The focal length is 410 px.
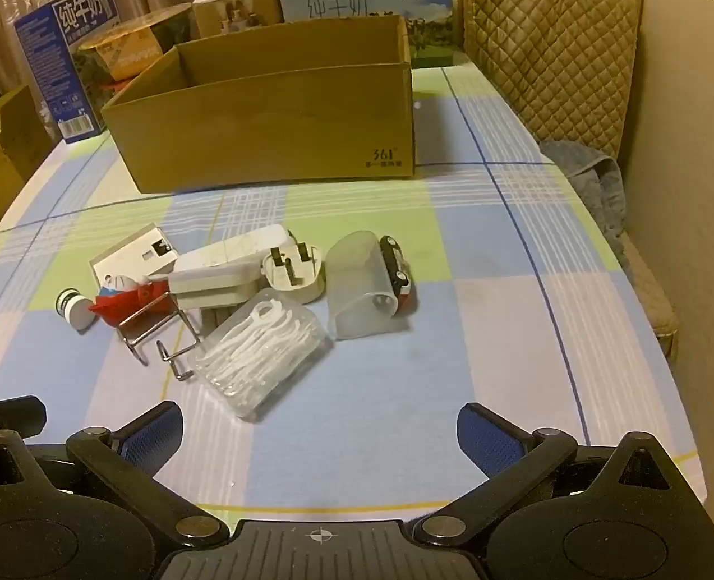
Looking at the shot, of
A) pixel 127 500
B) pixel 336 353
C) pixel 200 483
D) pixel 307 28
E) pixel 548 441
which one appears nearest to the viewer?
pixel 127 500

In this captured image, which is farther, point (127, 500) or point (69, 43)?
point (69, 43)

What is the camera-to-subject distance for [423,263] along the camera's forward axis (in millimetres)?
354

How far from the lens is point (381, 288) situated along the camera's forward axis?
289mm

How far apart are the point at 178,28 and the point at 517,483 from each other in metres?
0.715

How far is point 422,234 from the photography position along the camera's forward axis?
379mm

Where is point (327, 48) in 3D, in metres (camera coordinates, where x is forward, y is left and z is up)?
(0.513, 0.035, 0.335)

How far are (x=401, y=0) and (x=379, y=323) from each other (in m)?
0.541

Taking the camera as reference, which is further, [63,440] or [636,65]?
[636,65]

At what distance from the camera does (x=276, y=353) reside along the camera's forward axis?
0.280m

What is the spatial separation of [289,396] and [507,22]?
0.769 m

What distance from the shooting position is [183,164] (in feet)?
1.421

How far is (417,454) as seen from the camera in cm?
24.6

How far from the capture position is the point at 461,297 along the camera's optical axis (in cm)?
32.6

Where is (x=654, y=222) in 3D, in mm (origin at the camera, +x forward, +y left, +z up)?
(809, -715, 166)

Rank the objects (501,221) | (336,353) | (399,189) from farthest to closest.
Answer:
(399,189) > (501,221) > (336,353)

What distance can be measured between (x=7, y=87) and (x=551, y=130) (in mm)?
2243

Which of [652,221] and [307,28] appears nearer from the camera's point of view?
[307,28]

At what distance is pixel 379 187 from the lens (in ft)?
1.420

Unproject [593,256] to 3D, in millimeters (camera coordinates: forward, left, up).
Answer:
(342, -218, 32)

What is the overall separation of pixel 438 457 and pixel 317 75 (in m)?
0.329

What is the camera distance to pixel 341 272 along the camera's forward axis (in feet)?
1.046

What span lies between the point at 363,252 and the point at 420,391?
0.112m
